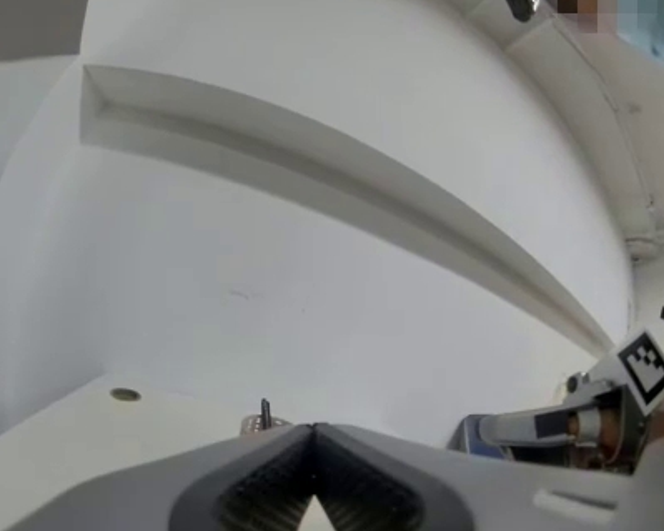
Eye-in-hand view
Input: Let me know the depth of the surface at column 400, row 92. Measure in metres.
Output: 0.731
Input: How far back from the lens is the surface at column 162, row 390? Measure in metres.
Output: 0.474
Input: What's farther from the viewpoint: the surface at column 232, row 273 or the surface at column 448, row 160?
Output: surface at column 448, row 160
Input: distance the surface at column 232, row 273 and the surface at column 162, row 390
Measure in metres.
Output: 0.344
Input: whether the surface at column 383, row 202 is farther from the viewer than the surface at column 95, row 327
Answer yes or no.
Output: Yes.
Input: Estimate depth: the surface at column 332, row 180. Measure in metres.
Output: 0.763
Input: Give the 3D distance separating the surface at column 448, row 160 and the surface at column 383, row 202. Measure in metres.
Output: 0.242
